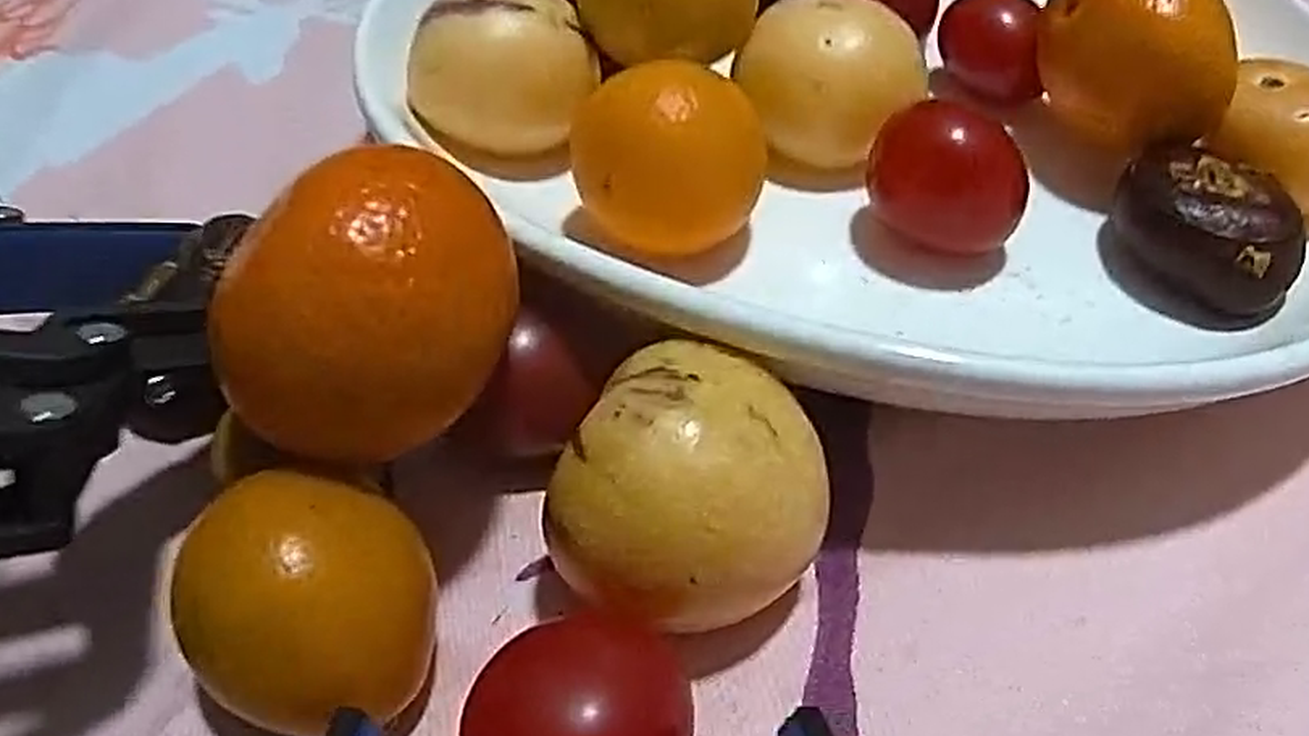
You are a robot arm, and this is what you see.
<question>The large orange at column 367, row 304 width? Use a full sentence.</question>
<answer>The real-world width of the large orange at column 367, row 304 is close to 3.8 cm.</answer>
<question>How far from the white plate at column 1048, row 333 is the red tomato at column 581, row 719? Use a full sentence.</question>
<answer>A string stretched from the red tomato at column 581, row 719 to the white plate at column 1048, row 333 would measure 11.4 cm.</answer>
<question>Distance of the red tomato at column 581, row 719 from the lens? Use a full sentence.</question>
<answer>Measured from the camera, the red tomato at column 581, row 719 is 11.7 cm away.</answer>
